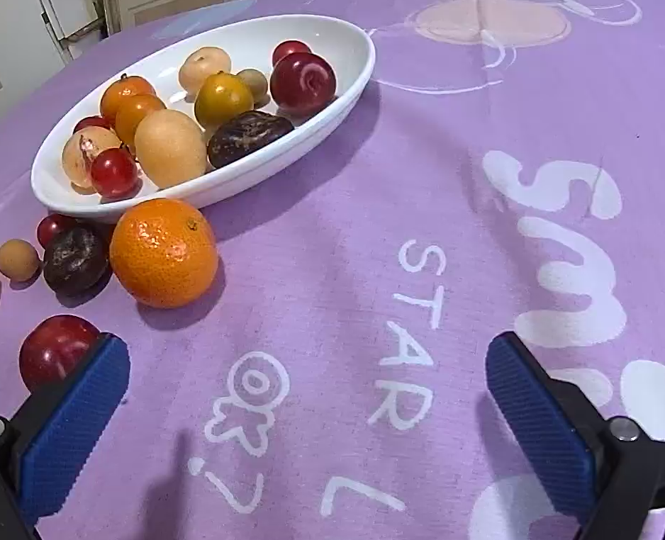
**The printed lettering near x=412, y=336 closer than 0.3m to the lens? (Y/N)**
Y.

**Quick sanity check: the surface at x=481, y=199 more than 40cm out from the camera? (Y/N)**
N.

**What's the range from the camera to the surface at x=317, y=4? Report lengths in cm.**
Estimated at 47.4cm.

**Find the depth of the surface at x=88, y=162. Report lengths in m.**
0.241m.

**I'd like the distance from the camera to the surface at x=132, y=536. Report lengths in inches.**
It's about 4.9in away.

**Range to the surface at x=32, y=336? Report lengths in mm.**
It's about 147mm away.

